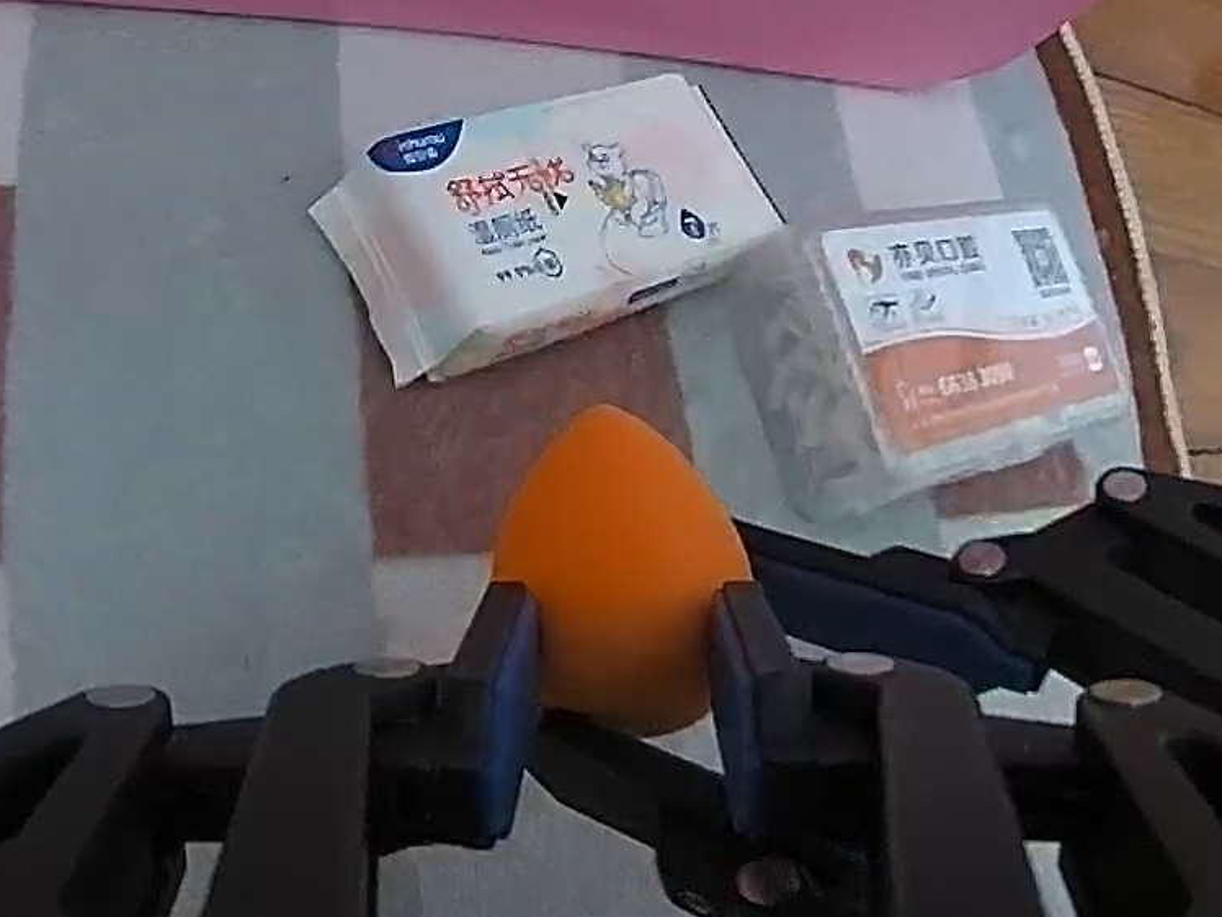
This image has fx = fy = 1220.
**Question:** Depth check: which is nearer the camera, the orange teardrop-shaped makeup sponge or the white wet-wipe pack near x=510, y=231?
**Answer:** the orange teardrop-shaped makeup sponge

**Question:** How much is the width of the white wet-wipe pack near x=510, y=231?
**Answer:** 0.045m

